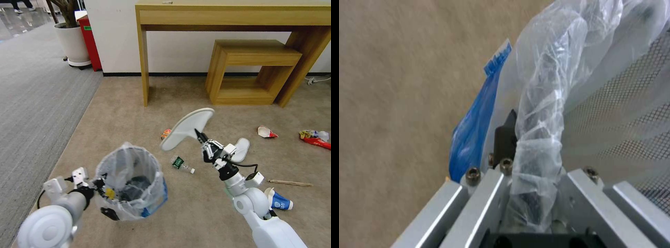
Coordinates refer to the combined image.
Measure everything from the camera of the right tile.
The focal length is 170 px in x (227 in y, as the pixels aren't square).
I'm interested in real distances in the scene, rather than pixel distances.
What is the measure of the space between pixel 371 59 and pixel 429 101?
0.133 meters

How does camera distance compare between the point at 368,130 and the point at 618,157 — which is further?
the point at 368,130

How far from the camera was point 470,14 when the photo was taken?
491 mm

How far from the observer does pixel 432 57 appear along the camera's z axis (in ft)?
1.350

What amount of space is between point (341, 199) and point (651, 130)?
0.463m

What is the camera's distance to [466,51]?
45.7cm

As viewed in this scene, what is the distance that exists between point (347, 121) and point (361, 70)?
0.276 ft

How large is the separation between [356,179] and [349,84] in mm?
142

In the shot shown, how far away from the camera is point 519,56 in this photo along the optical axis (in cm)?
12.5

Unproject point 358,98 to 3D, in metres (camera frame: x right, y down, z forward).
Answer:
(-0.292, -0.039, 0.327)

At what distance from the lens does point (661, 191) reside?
0.585 ft

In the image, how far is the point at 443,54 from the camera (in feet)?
1.399

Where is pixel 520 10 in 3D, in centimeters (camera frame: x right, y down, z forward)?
(5.2, -30.0, 58.5)

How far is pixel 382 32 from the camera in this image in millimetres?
374

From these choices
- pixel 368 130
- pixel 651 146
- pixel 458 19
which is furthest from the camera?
pixel 458 19

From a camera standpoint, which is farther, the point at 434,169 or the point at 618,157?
the point at 434,169

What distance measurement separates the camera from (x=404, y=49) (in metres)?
0.387
